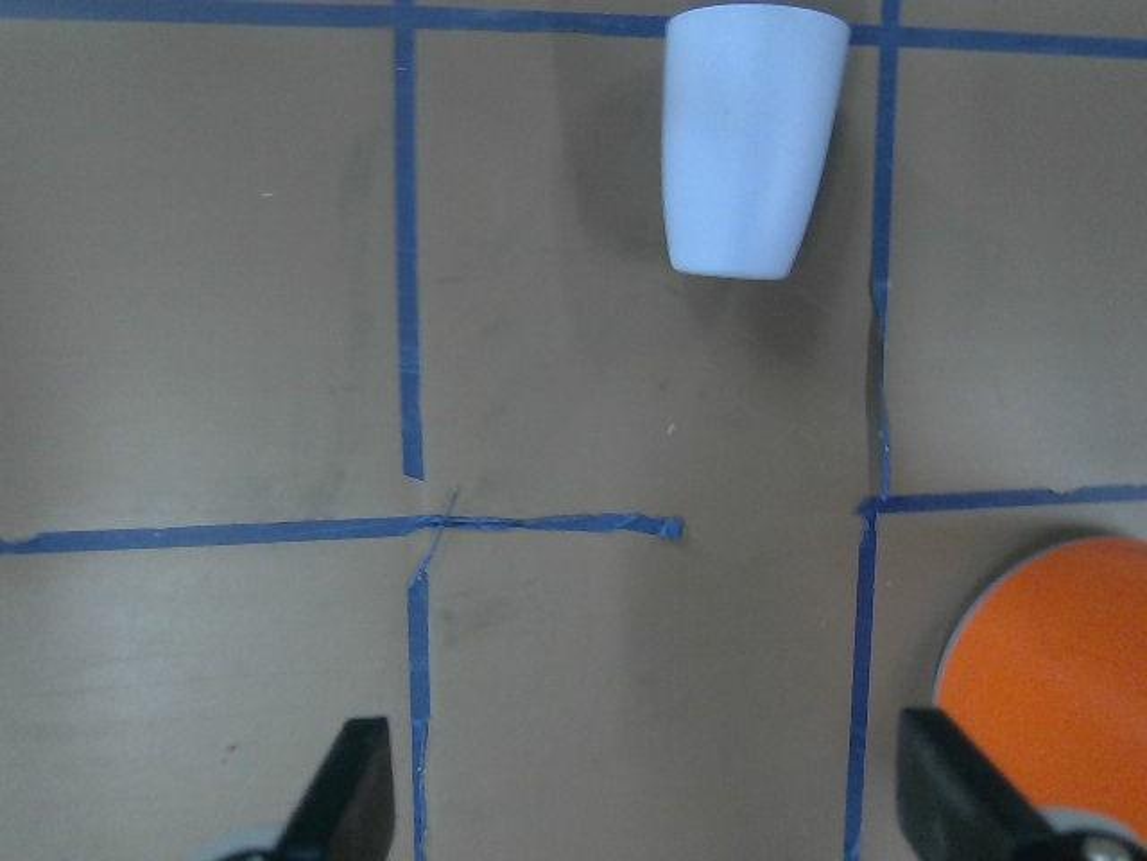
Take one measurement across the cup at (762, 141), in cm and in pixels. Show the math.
True size ≈ 6.9 cm
Endpoints: (664, 136), (827, 145)
Size in the image = sqrt((827 - 664)^2 + (145 - 136)^2) = 163 px
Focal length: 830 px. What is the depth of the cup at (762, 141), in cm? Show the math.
Depth = focal length * true size / size in the image = 830 * 6.9 / 163 = 35.1 cm
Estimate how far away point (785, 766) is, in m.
0.455
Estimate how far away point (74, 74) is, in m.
0.360
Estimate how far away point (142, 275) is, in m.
0.376
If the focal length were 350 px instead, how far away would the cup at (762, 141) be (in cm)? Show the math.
Depth = focal length * true size / size in the image = 350 * 6.9 / 163 = 14.8 cm
